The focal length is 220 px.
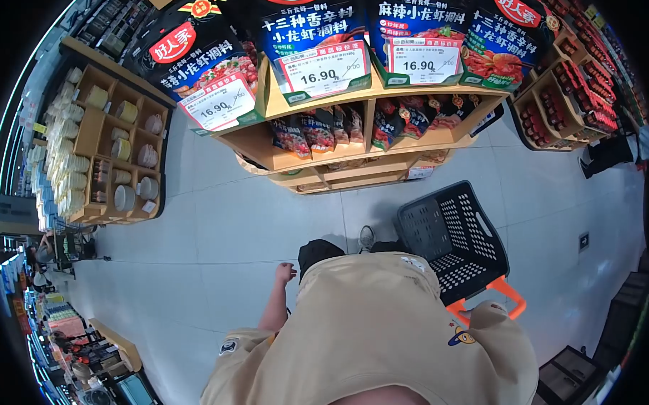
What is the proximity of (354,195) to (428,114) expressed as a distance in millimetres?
920

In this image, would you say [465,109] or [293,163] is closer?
[465,109]

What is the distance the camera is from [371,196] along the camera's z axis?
57.34 inches

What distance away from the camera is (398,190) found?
152.0cm

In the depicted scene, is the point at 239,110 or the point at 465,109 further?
the point at 465,109

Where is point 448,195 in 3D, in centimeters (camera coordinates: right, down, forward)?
(69.5, -4.6, 109.1)

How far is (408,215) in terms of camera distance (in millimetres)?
1309

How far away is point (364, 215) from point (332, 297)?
112.8 centimetres

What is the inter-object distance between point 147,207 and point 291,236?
1.538 meters

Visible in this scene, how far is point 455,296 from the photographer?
72.2cm

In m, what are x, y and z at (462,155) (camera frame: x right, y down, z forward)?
(1.155, -0.401, 1.549)

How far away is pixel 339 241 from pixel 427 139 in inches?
35.66

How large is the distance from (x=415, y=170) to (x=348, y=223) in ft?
1.921

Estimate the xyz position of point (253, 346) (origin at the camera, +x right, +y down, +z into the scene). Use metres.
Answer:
(-0.099, 0.198, 0.245)

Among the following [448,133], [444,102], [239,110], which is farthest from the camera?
[448,133]

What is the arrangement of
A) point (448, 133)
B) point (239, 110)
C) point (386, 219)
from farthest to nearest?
point (386, 219), point (448, 133), point (239, 110)

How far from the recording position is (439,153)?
3.028 feet

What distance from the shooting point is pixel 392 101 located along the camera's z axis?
489 mm

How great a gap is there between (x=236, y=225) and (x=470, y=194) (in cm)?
148.6

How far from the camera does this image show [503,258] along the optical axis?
69.0 centimetres

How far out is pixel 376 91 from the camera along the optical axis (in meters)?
0.374

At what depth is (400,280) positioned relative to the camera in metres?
0.341

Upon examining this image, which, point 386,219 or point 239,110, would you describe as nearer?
point 239,110
